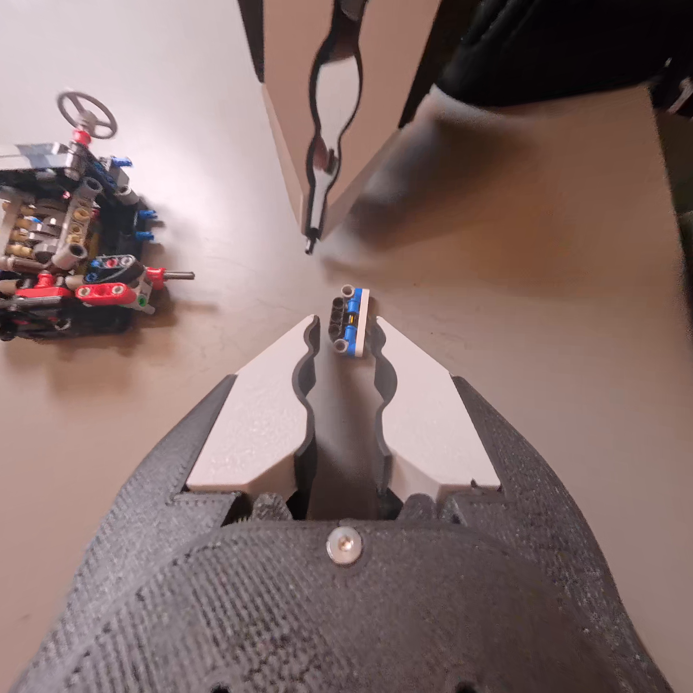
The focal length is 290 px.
The depth of the spot at pixel (374, 361) is 15.9 centimetres.
Of the spot at pixel (631, 143) and the spot at pixel (403, 394), the one nearer the lens is the spot at pixel (403, 394).
Measured from the camera, the spot at pixel (81, 144) is 14.0 centimetres away.
The photo places the spot at pixel (238, 157) at a depth of 19.9 centimetres.
Measured point to point, the spot at pixel (631, 143) and the spot at pixel (506, 34) are 11.4 centimetres apart.
Of the spot at pixel (506, 34) and the spot at pixel (373, 131), the one nearer the lens is the spot at pixel (373, 131).
